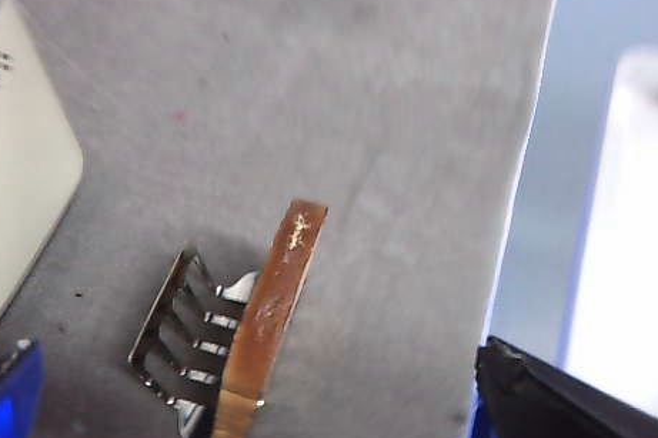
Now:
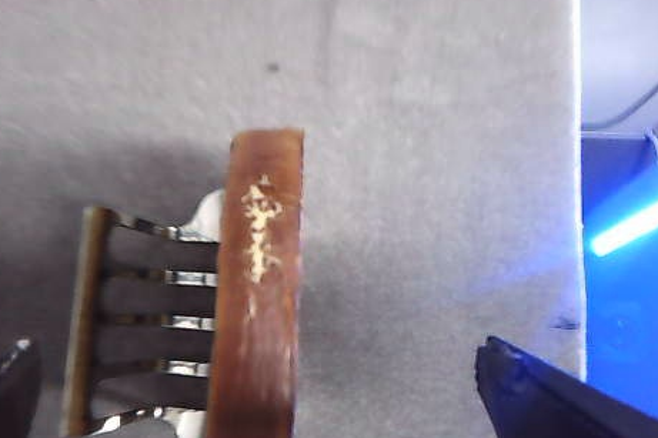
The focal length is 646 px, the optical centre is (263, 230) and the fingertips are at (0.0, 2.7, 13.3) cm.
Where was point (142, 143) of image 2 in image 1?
[216, 232]
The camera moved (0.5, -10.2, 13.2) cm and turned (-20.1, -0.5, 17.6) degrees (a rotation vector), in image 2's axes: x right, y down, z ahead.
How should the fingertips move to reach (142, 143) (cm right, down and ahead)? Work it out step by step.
Match in image 1: (216, 232)
Lens distortion: small
Without the rotation = (216, 232) rotated by (20.1, 0.5, -17.6) degrees = (186, 14)
Shift in y = 14 - 143 = -129 px
Pixels from centre = 14 - 230 = -216 px
Depth = (focal length × move down - pixels from centre × move ahead) / shift = (646 × (-10.2) - (-216) × 13.2) / (-129) = (-6589.2 - (-2851.2)) / (-129) = -3738 / (-129) = 29.0 cm
Right of the camera = (x - centre x) × depth / focal length = (142 - 263) × 29.0 / 646 = -5.4 cm
Down from the camera = (y - centre y) × depth / focal length = (143 - 230) × 29.0 / 646 = -3.9 cm
From the fingertips = (right, down, depth) - fingertips = (-5.4, -3.9, 29.0) - (0.0, 2.7, 13.3) = (-5.4, -6.6, 15.7) cm
Is that point where the fingertips would close? no
